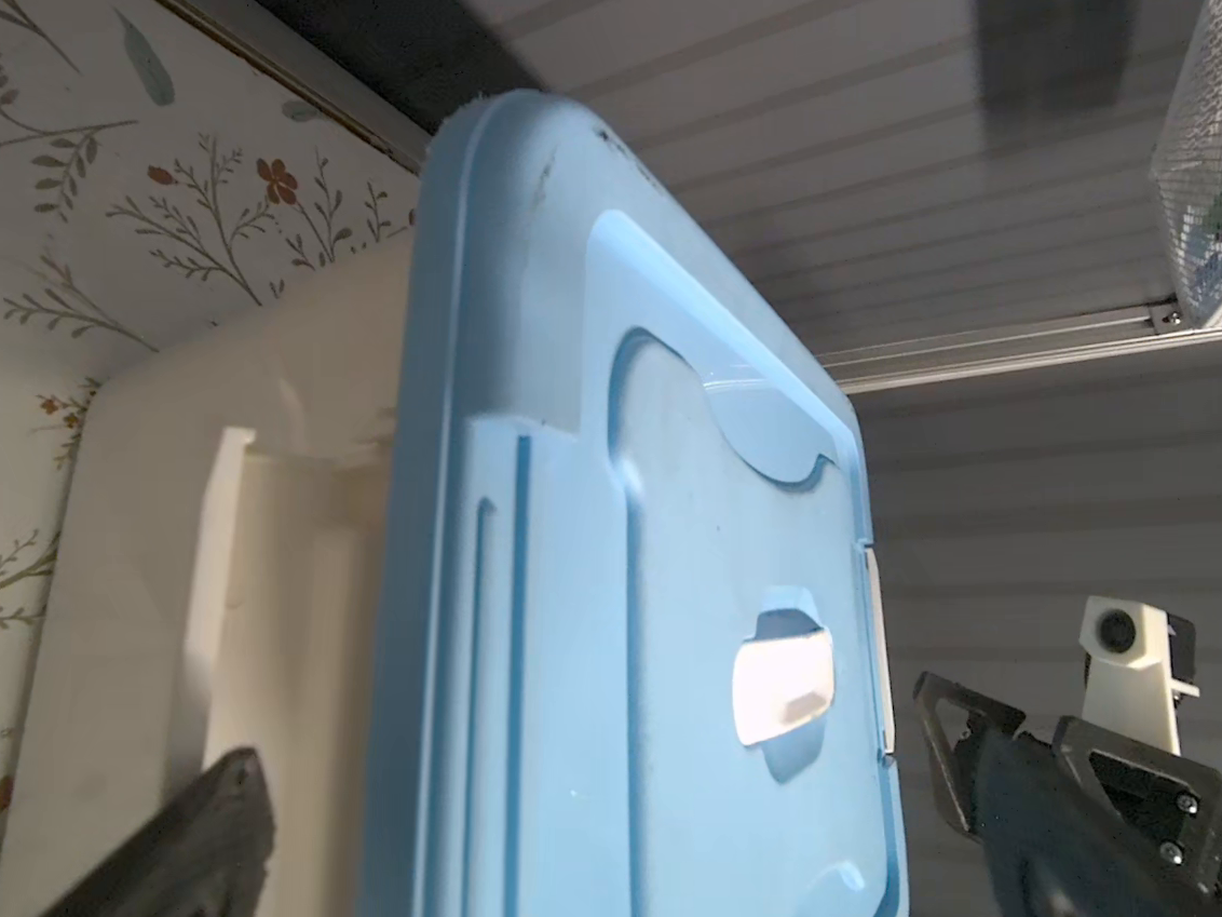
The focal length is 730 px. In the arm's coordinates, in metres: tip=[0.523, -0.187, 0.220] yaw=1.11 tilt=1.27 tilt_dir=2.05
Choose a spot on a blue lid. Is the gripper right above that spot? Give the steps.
Blue lid: at (628, 507)
Going straight down, the gripper lands at: (445, 783)
Error right in the picture ~ 0.047 m
Error up in the picture ~ 0.048 m
Picture right, in the arm's axes = (cos(yaw), sin(yaw)) = (cos(1.11), sin(1.11)) = (0.445, 0.896)
Picture up, in the arm's axes = (-sin(yaw), cos(yaw)) = (-0.896, 0.445)
Move = error right * picture right + error up * picture up = 0.047 * (0.445, 0.896) + 0.048 * (-0.896, 0.445) = (-0.022, 0.063) m
New position = tip + move = (0.523, -0.187) + (-0.022, 0.063) = (0.501, -0.124) m
Distance to move = sqrt((-0.022)**2 + 0.063**2) = 0.067 m
Lined up (within 0.02 m)? 0.067 >= 0.02, so no
